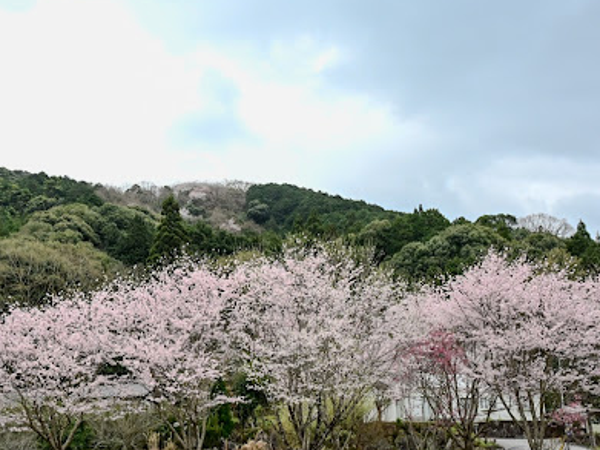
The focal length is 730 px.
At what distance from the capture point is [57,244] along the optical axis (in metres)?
56.0

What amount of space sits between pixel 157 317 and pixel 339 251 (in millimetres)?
10175

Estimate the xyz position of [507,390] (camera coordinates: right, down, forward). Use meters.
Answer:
(7.57, 6.11, 26.95)

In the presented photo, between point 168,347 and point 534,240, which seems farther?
point 534,240

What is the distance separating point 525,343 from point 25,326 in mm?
18878

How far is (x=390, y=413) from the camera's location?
1669 inches

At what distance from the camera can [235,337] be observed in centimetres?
2822

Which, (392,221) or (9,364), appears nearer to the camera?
(9,364)

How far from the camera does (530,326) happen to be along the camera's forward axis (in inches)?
1045

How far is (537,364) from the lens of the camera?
87.7ft

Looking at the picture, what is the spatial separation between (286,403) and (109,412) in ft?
30.5

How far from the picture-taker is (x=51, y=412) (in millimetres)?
25876

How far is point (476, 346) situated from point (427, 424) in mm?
8916

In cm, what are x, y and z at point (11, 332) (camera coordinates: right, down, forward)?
(-1119, 416, 2730)

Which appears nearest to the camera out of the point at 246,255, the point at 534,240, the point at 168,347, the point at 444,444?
the point at 168,347

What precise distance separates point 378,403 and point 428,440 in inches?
174

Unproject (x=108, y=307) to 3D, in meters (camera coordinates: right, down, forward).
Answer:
(-7.74, 3.34, 28.74)

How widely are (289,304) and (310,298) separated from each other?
2.82ft

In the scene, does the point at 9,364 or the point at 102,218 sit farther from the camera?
the point at 102,218

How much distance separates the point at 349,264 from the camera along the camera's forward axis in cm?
3042

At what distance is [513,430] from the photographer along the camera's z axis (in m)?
44.4

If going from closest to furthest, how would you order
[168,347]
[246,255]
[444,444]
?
[168,347], [444,444], [246,255]

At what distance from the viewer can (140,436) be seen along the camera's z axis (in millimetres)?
32635
